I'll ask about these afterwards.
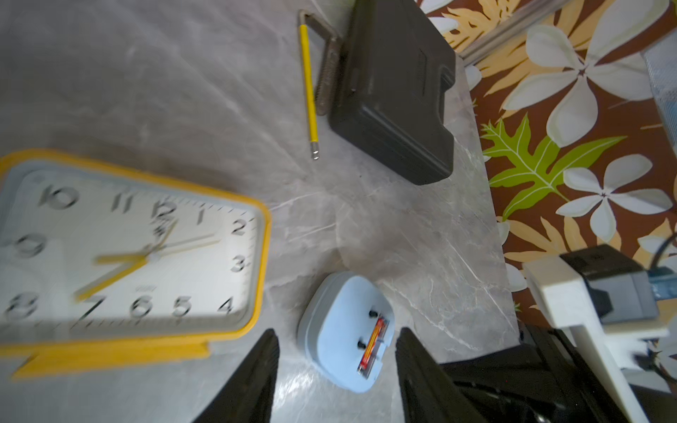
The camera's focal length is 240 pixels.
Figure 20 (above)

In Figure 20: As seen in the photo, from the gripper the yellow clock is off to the left.
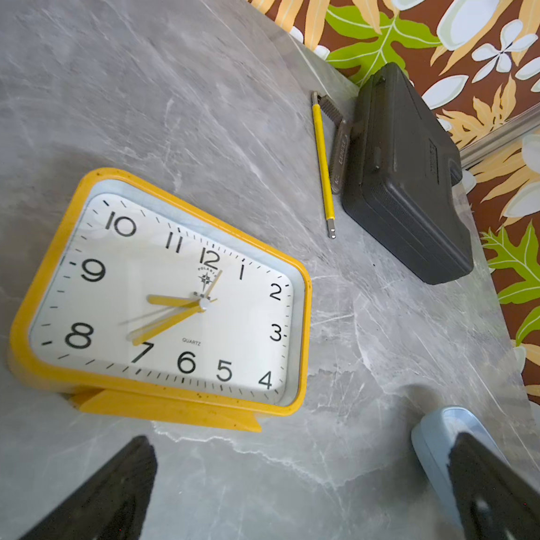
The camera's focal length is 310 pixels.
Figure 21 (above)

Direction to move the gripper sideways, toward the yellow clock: left.
